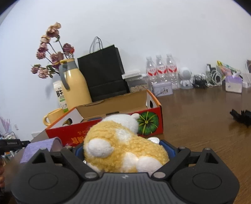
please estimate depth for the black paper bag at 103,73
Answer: Roughly 24.2 inches.
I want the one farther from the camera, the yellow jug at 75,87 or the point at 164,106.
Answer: The yellow jug at 75,87.
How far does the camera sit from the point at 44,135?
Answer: Roughly 17.9 inches.
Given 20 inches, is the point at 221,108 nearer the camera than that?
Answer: Yes.
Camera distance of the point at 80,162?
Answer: Roughly 2.7 inches.
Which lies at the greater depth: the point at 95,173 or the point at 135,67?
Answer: The point at 135,67.
